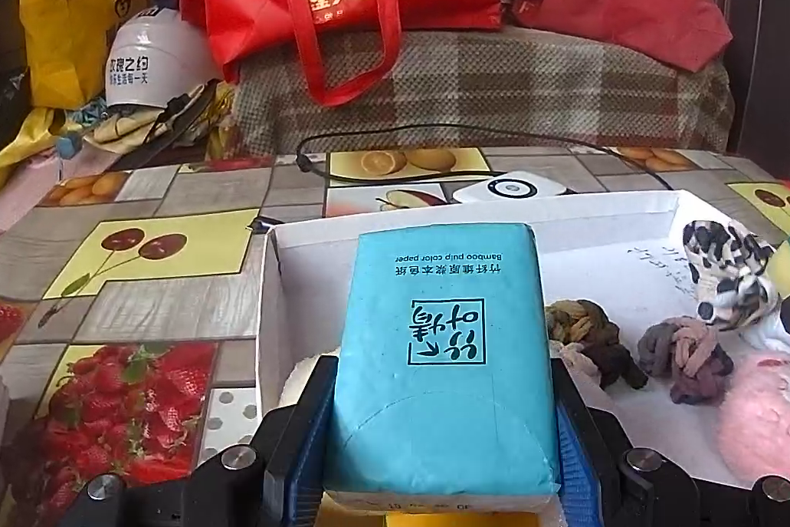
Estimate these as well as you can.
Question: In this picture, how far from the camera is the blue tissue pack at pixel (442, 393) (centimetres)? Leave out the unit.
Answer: 9.4

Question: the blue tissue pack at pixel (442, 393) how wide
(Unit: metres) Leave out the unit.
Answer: 0.046

